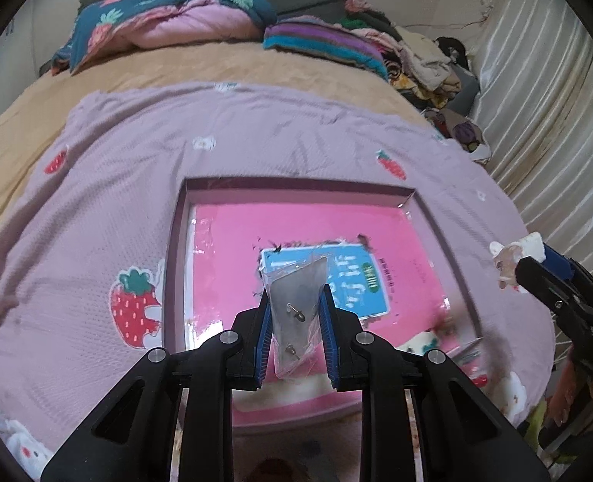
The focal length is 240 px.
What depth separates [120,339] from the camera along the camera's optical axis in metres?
0.147

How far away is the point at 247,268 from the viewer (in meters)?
0.218

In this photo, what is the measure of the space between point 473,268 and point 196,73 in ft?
2.481

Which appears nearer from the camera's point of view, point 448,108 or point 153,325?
point 153,325

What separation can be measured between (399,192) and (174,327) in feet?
1.010

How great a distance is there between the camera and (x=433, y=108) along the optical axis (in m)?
1.303

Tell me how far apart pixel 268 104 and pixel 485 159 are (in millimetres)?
1486

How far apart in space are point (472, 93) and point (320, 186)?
1.900 metres

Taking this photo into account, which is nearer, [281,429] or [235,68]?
[281,429]

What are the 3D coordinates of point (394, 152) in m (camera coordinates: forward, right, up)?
(0.413, 0.192, 0.172)

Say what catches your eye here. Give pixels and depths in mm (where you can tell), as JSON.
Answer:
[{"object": "pink box", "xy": [296, 185], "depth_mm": 259}, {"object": "lilac strawberry blanket", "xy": [122, 191], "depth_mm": 217}, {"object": "small clear bag", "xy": [296, 310]}]

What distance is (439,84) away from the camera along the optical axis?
1.145 m

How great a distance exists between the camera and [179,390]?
6.3 cm

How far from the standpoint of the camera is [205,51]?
0.627 m

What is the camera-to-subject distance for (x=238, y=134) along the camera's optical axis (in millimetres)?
320

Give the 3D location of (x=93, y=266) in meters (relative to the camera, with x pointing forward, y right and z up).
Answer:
(0.166, -0.195, -0.026)

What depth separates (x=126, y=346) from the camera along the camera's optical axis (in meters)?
0.147

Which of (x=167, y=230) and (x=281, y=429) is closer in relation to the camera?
(x=281, y=429)
